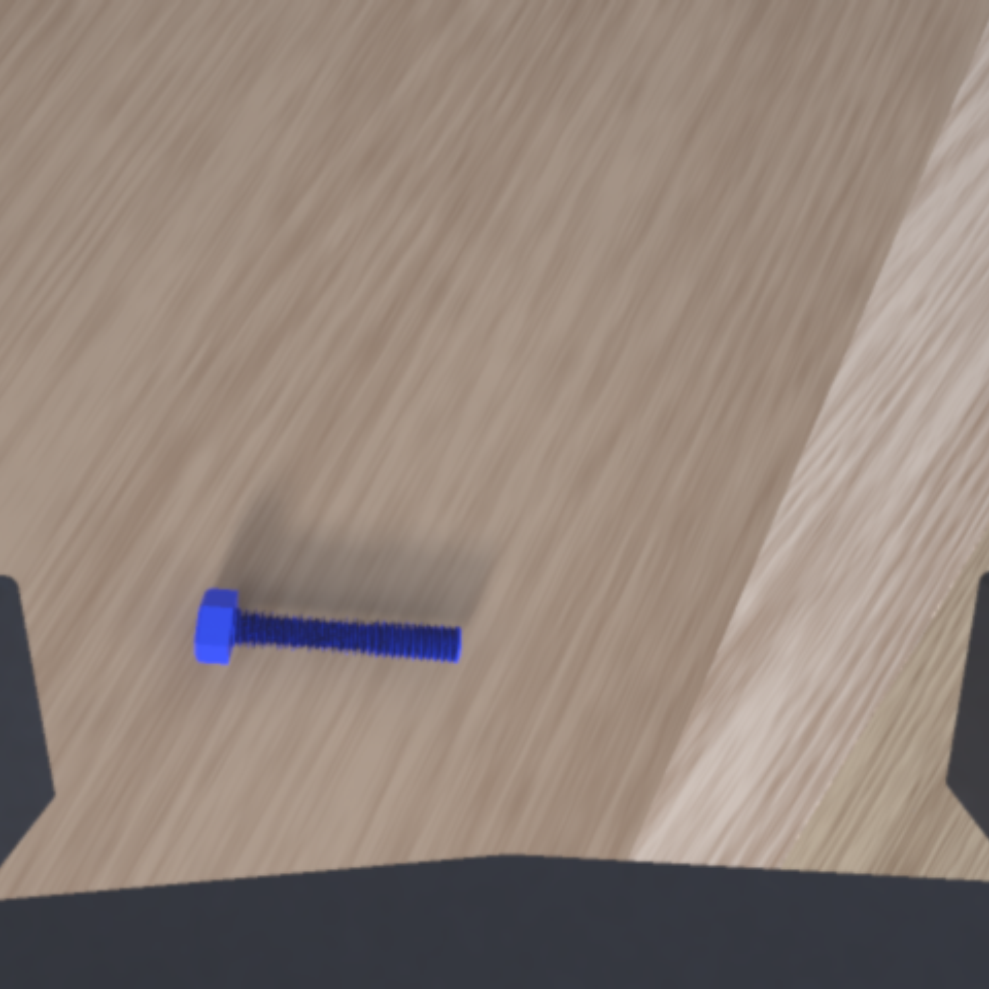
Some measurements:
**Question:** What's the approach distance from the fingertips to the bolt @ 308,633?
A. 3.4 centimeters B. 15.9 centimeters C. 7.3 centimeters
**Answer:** B.

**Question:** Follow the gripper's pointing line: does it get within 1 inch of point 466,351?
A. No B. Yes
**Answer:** B.

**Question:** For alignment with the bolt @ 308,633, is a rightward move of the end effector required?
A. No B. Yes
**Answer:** A.

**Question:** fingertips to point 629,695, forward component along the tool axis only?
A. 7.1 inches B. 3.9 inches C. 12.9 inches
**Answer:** A.

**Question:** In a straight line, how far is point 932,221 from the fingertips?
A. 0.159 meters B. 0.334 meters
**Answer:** B.

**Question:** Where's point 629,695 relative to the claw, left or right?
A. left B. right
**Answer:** B.

